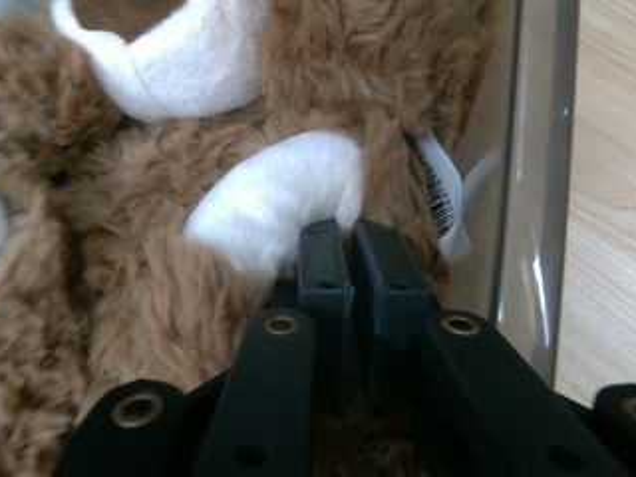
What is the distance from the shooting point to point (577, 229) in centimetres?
19.5

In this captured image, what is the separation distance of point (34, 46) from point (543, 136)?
8.01 inches

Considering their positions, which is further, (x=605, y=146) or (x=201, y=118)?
(x=605, y=146)

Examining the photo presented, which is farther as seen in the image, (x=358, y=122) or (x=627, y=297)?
(x=627, y=297)

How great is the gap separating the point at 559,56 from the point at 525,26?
0.022 meters

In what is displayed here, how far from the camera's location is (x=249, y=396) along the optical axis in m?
0.055

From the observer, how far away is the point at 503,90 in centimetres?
21.0

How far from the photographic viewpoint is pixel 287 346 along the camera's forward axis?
66mm

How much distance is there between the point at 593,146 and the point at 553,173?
2.2cm

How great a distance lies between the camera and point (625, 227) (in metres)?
0.193

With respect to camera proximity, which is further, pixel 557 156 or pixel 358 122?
pixel 557 156

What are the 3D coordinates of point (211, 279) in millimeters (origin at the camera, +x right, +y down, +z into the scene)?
(-22, 9, 90)

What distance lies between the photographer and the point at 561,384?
185mm

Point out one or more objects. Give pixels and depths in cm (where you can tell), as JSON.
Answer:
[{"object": "sewn-in label", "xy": [442, 195]}, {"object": "white paw", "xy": [279, 195], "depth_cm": 10.0}]

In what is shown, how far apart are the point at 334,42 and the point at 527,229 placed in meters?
0.129

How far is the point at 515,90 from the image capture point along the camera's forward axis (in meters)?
0.210

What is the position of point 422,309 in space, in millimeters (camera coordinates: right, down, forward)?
(18, 13, 77)

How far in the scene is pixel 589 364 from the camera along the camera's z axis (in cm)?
18.5
